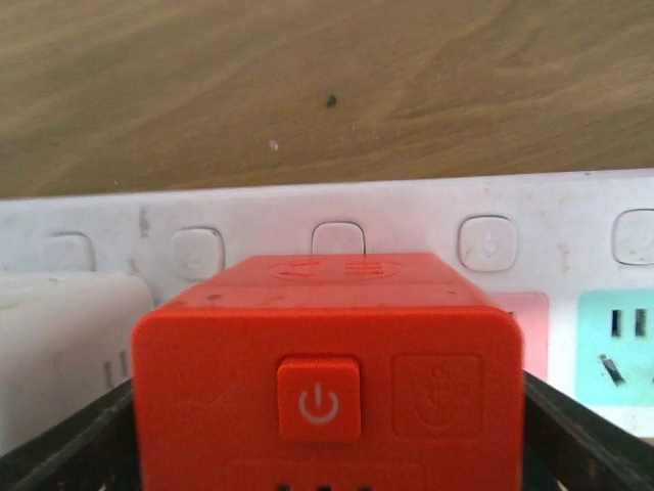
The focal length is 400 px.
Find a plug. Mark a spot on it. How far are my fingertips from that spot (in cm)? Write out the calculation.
Where the fingertips would meet: pixel (330, 384), depth: about 9.6 cm
Plug: pixel (343, 372), depth: about 5.7 cm
Ahead = object depth - fingertip depth = 5.7 - 9.6 = -3.9 cm
Right of the fingertips: about 0.2 cm
Down from the fingertips: about -1.5 cm
Distance = sqrt(ahead^2 + right^2 + down^2) = sqrt((-3.9)^2 + 0.2^2 + (-1.5)^2) = 4.2 cm
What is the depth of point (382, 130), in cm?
13.9
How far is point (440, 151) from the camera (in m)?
0.138
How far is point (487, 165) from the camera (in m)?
0.137
